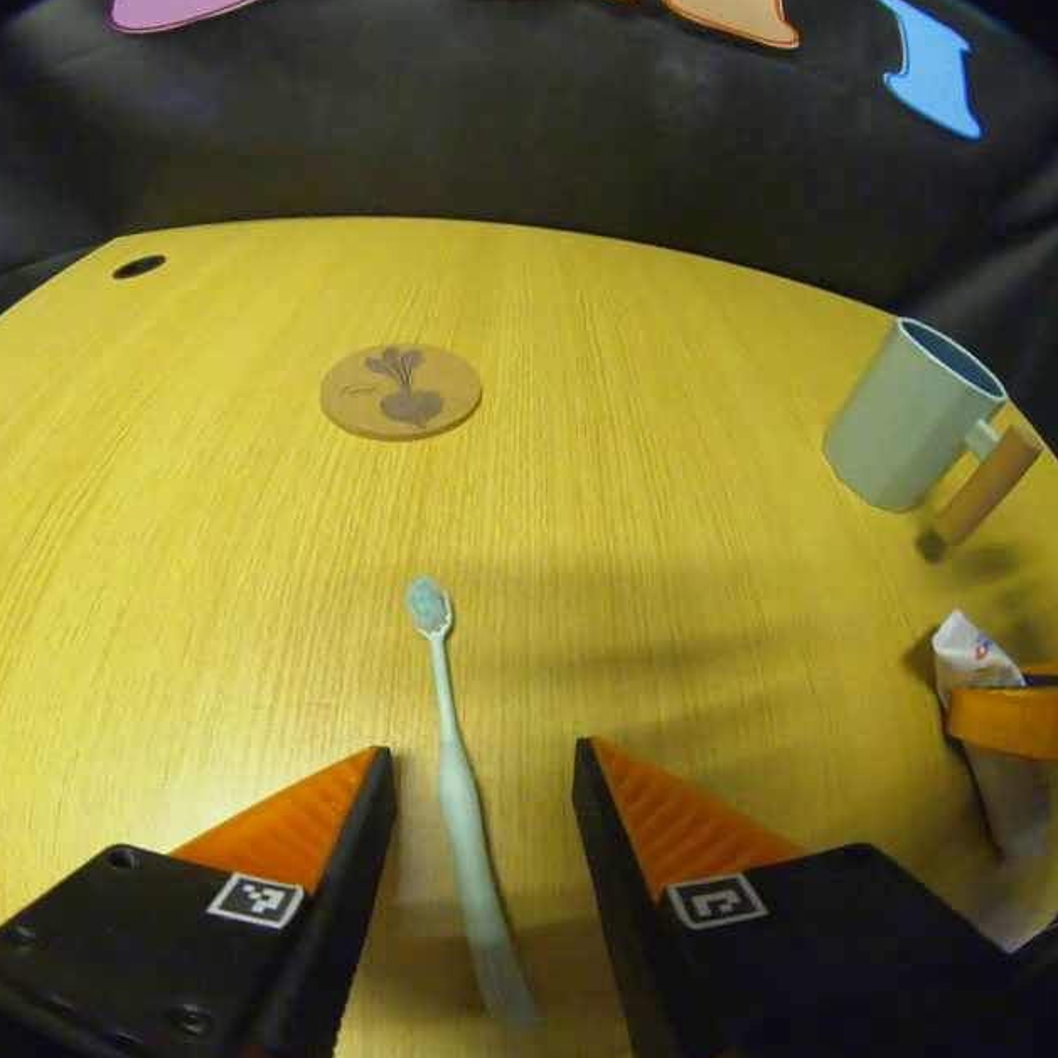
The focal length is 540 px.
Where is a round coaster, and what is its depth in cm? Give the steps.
Location: (400, 390)
Edges: (320, 391), (480, 391)
Size in the image = 480 - 320 = 160 px
Real size: about 8.3 cm
Depth = focal length * real size / size in the image = 540 * 8.3 / 160 = 28.0 cm
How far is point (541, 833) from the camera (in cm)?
14.1
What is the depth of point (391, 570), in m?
0.199
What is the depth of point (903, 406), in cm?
20.9
